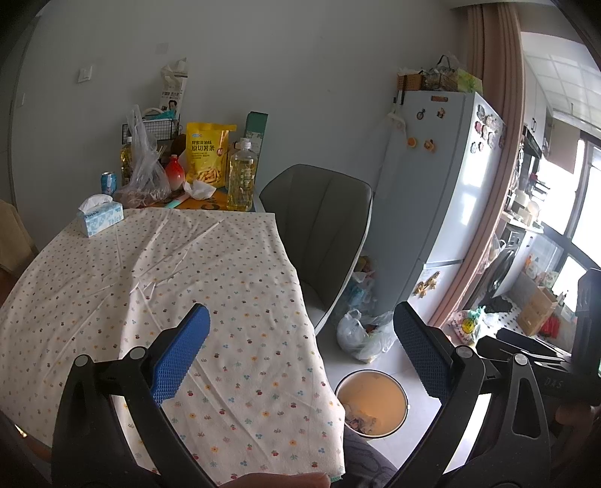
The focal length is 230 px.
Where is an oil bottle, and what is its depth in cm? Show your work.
Pixel: (242, 176)
Edges: (229, 173), (255, 175)
Apparent size = sqrt((255 - 229)^2 + (175 - 173)^2) = 26 px
Physical size ≈ 8.4 cm
Depth = focal length * physical size / apparent size = 230 * 8.4 / 26 = 74.3 cm
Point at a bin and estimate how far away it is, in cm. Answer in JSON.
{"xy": [343, 385], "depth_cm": 59.8}
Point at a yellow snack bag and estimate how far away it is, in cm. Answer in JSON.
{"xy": [207, 154], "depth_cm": 83.1}
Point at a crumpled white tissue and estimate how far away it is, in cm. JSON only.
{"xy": [201, 189], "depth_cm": 83.0}
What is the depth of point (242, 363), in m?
0.279
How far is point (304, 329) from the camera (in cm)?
36.3
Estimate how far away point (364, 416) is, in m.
0.647
